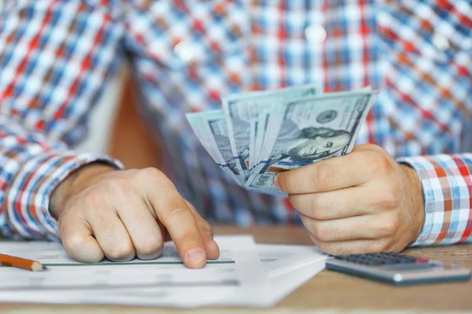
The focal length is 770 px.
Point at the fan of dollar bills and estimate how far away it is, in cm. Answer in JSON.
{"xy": [279, 130], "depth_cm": 54.8}
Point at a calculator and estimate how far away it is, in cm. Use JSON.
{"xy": [397, 268], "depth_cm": 51.0}
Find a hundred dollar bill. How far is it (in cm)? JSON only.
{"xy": [312, 133], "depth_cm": 55.3}
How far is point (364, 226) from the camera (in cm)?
58.8
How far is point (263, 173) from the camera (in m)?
0.593
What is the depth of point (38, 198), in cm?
71.9
